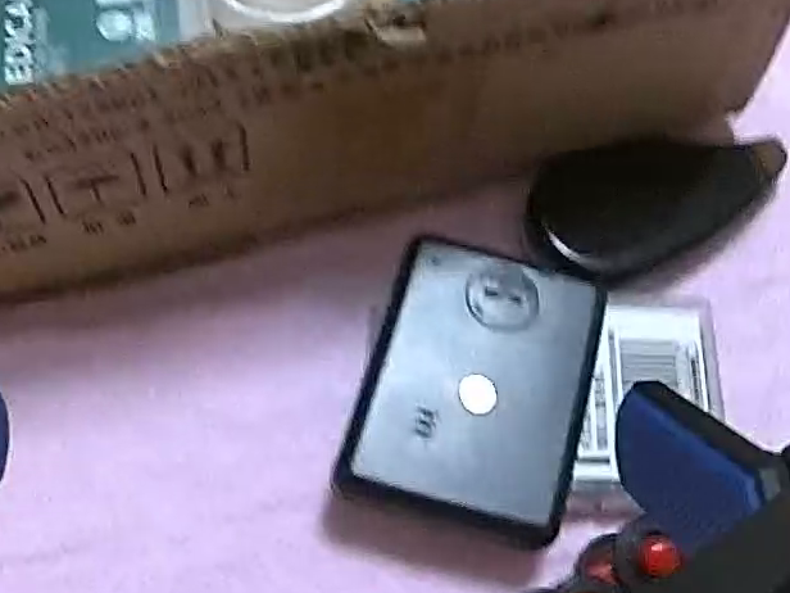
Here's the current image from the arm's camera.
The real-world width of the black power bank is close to 4.9 centimeters.
